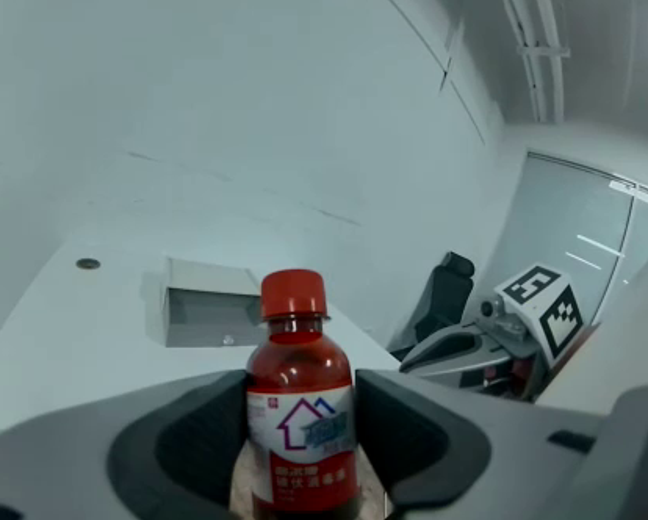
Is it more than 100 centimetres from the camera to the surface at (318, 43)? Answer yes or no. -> no
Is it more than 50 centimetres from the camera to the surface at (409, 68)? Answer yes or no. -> yes
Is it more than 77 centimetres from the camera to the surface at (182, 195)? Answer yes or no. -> no
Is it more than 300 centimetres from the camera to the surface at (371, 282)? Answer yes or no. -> no
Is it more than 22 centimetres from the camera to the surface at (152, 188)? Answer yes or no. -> yes
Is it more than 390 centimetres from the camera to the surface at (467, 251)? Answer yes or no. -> no
